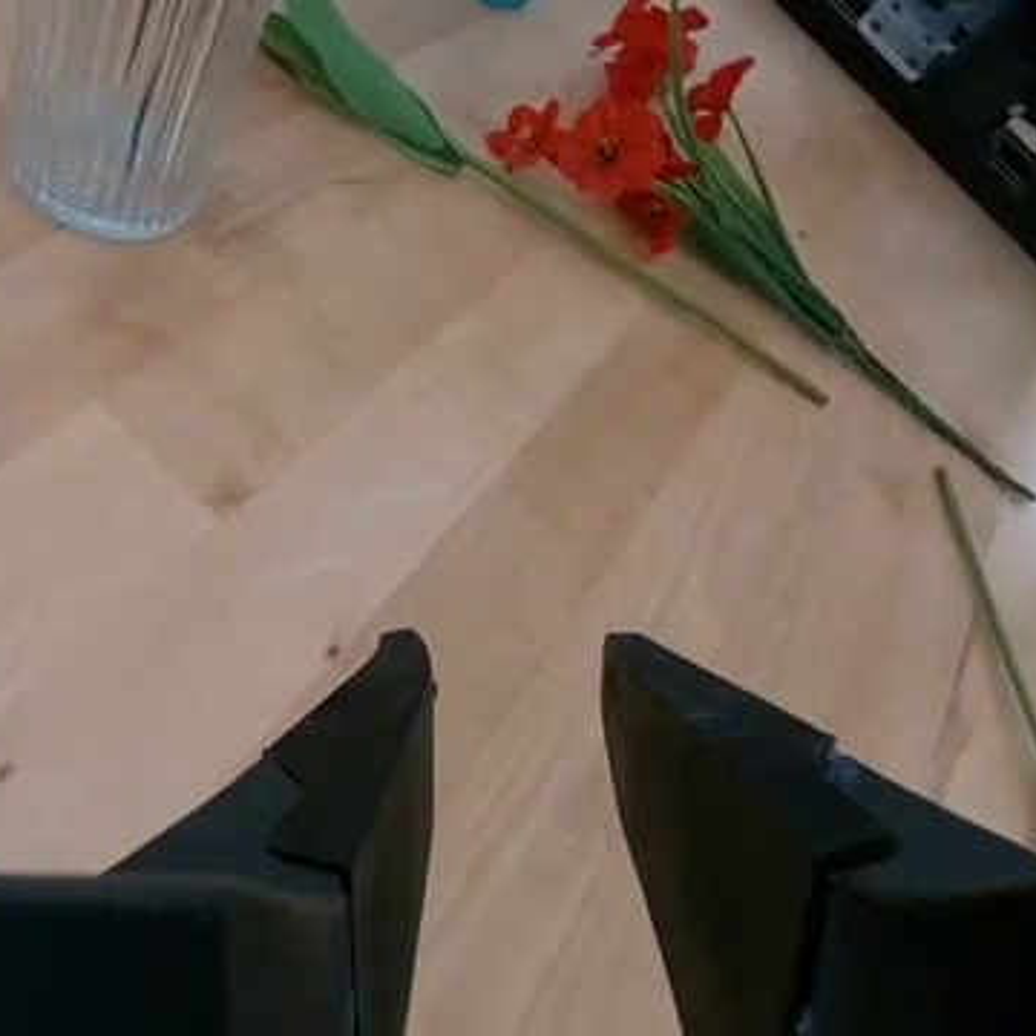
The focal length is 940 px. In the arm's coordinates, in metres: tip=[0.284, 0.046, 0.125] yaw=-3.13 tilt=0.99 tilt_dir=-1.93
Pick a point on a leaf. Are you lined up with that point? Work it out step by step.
Leaf: pixel (372, 90)
Where the gripper would land if lowered straight down: (200, 880)
Offset right in the picture ≈ 0.021 m
Offset up in the picture ≈ 0.268 m
Picture right, in the arm's axes = (cos(yaw), sin(yaw)) = (cos(-3.13), sin(-3.13)) = (-1.000, -0.012)
Picture up, in the arm's axes = (-sin(yaw), cos(yaw)) = (0.012, -1.000)
Move = offset right × picture right + offset up × picture up = 0.021 × (-1.000, -0.012) + 0.268 × (0.012, -1.000) = (-0.018, -0.268) m
Goal = tip + move = (0.284, 0.046) + (-0.018, -0.268) = (0.266, -0.222) m
Distance to move = √((-0.018)² + (-0.268)²) = 0.269 m
Lined up (within 0.02 m)? 0.269 ≥ 0.02, so no
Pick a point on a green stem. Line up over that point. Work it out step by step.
Green stem: pixel (948, 493)
Where the gripper would land if lowered straight down: (200, 880)
Offset right in the picture ≈ 0.311 m
Offset up in the picture ≈ 0.187 m
Picture right, in the arm's axes = (cos(yaw), sin(yaw)) = (cos(-3.13), sin(-3.13)) = (-1.000, -0.012)
Picture up, in the arm's axes = (-sin(yaw), cos(yaw)) = (0.012, -1.000)
Move = offset right × picture right + offset up × picture up = 0.311 × (-1.000, -0.012) + 0.187 × (0.012, -1.000) = (-0.309, -0.191) m
Goal = tip + move = (0.284, 0.046) + (-0.309, -0.191) = (-0.025, -0.145) m
Distance to move = √((-0.309)² + (-0.191)²) = 0.363 m
Lined up before moving (within 0.02 m)? 0.363 ≥ 0.02, so no
